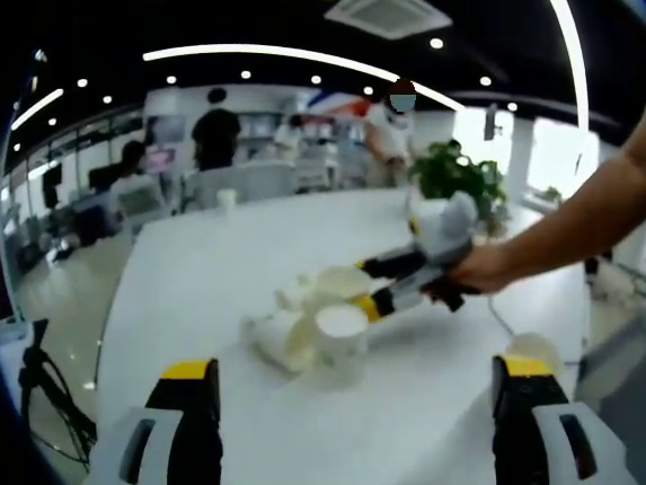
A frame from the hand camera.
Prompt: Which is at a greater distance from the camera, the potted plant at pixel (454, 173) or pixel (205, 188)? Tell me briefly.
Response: Pixel (205, 188) is further.

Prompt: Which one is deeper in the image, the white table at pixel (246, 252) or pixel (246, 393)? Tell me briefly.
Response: It's the white table at pixel (246, 252).

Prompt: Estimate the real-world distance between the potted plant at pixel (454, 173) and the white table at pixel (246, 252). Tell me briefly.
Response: Roughly 0.753 m in a straight line.

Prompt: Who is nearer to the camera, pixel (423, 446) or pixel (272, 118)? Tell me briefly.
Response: Pixel (423, 446) is closer to the camera.

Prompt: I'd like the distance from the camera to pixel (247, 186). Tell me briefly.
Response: It's roughly 1.206 m from the lens.

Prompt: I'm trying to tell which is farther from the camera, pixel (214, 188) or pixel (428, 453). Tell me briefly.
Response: It would be pixel (214, 188).

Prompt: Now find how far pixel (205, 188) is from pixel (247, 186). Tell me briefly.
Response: Around 0.226 m, point to point.

